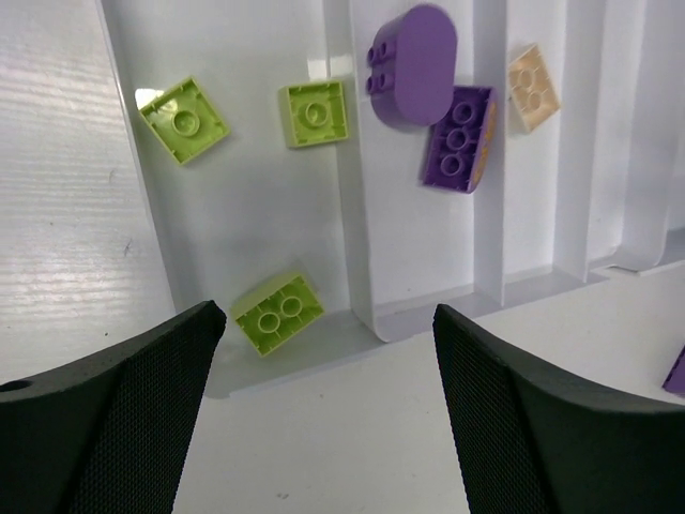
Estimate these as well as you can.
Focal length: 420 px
Input: Does a tool sliding straight from the lime green lego located at (182, 117) to the purple lego located at (412, 54) move toward the image's left edge?
Output: no
Input: In a mirrored, selfie-style preview of this shot, which way from the lime green lego located at (182, 117) is the purple lego located at (412, 54): left or right?
Output: left
